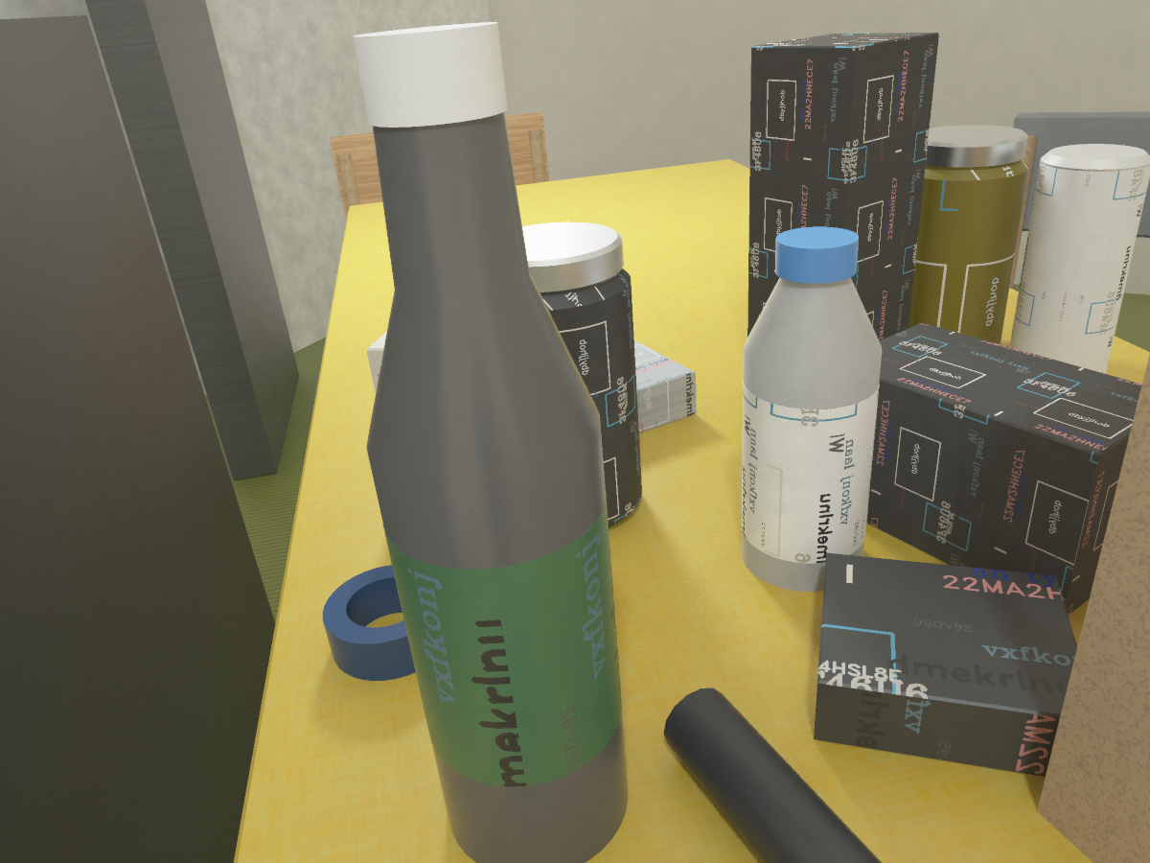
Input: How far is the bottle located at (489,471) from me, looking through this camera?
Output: 0.194 metres
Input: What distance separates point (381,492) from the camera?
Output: 0.210 metres
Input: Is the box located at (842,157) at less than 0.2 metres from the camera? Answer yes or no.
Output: no
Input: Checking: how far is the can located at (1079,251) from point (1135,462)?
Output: 0.313 metres
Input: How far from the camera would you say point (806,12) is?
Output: 3.014 metres
